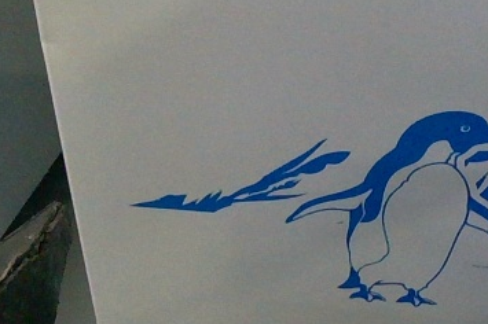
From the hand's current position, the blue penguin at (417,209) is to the right.
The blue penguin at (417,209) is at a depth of 0.266 m.
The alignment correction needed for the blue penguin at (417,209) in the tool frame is 0.078 m right and 0.105 m down.
